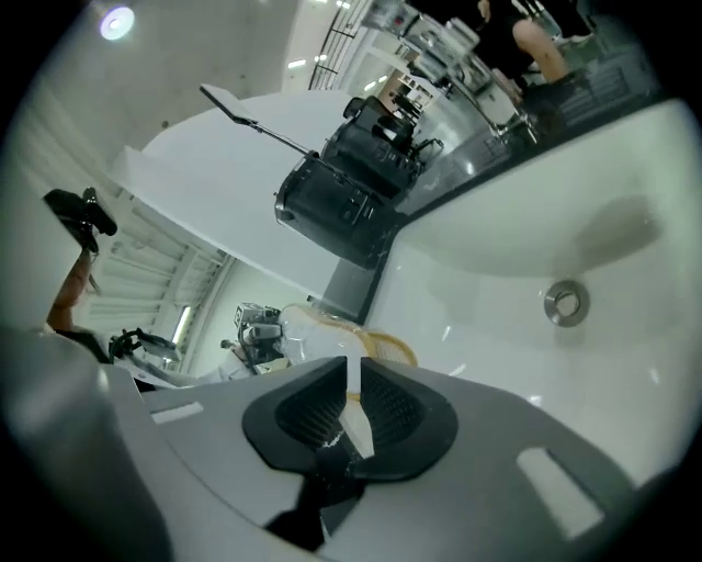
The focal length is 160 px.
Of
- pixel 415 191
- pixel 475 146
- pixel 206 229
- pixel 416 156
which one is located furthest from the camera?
pixel 416 156

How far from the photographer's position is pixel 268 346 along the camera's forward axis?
1.185 ft

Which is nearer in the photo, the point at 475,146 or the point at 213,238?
the point at 475,146

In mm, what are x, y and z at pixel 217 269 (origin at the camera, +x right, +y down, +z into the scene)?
(-3209, -198, 3268)

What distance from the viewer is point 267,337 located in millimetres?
340

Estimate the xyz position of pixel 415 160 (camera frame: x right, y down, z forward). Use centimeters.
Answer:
(73.6, -141.9, 170.8)

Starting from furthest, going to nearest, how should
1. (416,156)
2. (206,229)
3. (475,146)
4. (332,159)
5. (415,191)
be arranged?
(416,156), (332,159), (206,229), (415,191), (475,146)

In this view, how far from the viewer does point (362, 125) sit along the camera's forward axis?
1.474 metres

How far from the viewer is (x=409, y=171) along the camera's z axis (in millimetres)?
1556

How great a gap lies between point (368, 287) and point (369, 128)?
2111 millimetres

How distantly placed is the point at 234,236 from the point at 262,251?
0.167m

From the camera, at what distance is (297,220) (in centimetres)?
110.1

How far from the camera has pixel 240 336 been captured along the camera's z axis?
36.4 cm

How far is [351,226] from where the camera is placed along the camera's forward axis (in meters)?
1.131

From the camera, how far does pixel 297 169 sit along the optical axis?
0.957m

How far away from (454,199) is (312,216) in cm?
104.0

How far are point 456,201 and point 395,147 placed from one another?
2.025 meters

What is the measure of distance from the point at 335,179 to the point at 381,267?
1.123m

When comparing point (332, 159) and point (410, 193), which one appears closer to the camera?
point (410, 193)

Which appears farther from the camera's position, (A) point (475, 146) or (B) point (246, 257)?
(B) point (246, 257)

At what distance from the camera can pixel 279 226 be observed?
808 mm

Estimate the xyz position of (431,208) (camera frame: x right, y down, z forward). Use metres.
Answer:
(0.110, -0.099, 0.214)

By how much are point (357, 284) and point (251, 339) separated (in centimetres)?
29.0
